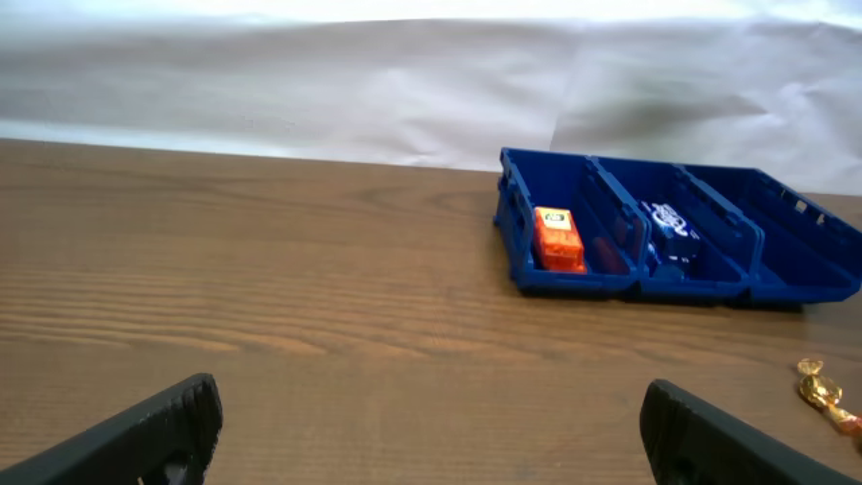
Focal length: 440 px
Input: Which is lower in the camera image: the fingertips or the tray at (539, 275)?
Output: the fingertips
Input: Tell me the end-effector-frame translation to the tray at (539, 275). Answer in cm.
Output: 8.4 right / 11.7 down / 25.8 forward
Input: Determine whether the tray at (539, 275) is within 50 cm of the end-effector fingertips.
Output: yes
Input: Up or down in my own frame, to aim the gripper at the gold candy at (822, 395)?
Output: down
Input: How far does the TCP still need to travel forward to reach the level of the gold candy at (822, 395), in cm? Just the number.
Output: 17.7
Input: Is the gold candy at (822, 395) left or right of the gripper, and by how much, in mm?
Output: 277 right
